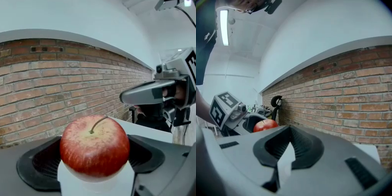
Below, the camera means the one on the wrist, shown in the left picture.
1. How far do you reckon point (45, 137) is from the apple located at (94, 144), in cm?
53.5 cm
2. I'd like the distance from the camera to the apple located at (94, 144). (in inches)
2.0 in
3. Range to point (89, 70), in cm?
61.6 cm
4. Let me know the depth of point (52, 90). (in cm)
43.1 cm
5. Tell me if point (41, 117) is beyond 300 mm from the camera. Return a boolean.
true
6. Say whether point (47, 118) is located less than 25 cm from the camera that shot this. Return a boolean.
false
